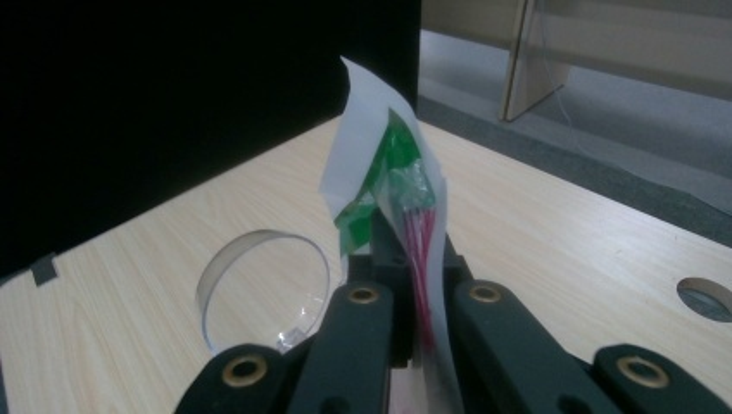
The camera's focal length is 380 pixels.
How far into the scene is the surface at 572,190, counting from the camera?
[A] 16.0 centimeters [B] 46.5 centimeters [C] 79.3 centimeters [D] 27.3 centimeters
B
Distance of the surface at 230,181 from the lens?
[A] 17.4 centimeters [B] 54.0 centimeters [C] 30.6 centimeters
B
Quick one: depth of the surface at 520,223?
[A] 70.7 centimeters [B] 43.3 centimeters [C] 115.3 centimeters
B
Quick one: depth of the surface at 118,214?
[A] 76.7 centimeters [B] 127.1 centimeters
A
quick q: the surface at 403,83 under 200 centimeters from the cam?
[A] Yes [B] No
A
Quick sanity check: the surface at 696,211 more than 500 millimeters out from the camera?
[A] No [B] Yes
B
